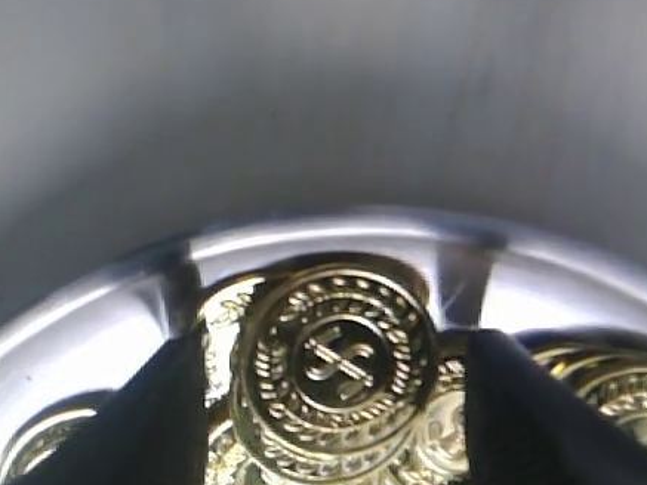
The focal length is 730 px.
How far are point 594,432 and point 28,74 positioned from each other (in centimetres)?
10.4

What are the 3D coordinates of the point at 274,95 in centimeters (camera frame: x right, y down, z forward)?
(-0.9, -2.6, 12.8)

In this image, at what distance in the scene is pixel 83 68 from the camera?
0.125 meters

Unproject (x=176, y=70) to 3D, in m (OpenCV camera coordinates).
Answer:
(-0.026, -0.030, 0.126)

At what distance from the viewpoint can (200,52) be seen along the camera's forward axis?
0.125 metres

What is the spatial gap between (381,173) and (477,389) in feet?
0.135

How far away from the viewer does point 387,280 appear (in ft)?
0.411

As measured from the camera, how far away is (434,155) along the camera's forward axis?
0.131 m

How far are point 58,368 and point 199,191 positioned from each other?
39mm

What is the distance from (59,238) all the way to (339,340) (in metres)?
0.053

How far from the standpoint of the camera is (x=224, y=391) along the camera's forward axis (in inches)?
5.21

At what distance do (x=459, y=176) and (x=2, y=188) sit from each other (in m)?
0.081

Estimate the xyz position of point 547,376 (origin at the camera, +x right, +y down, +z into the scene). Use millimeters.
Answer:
(30, 18, 100)

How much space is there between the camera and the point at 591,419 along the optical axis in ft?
0.294

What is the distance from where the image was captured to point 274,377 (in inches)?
5.02

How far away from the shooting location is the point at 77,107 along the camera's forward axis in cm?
12.6

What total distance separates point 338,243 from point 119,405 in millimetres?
45

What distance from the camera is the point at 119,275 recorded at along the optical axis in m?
0.122
